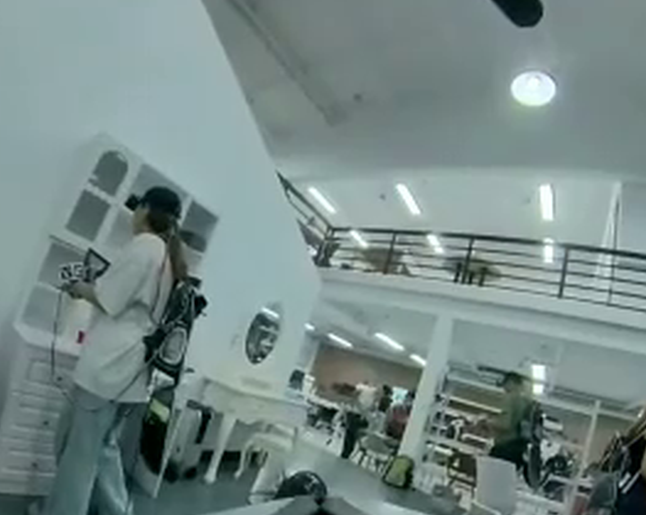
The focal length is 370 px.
* **camera range to the point at (475,329) (m):** 4.83
* **the point at (254,459) z distance from camera (m):** 3.06
* **lens-to-point at (404,400) distance (m):** 5.31
* **the point at (106,366) vs the point at (625,248) nearer:** point at (106,366)
* **the point at (514,38) camera range (m):** 4.37
